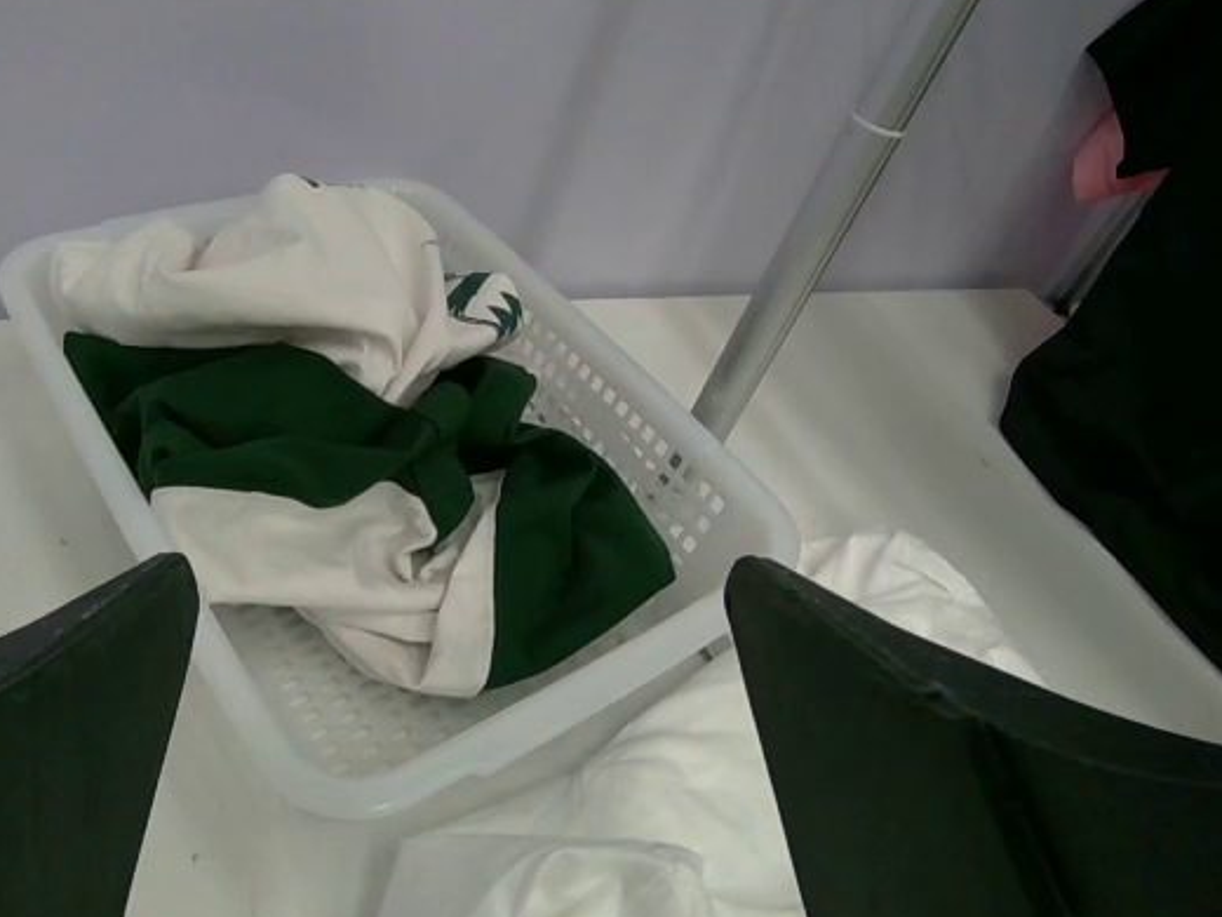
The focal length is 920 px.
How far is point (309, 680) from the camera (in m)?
0.428
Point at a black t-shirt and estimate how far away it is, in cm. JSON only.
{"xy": [1117, 412], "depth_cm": 66.7}
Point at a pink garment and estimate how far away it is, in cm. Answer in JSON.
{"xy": [1100, 154], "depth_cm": 72.4}
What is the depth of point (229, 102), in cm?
51.8
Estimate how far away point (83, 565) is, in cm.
45.4
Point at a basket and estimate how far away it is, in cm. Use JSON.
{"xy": [353, 746], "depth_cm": 41.4}
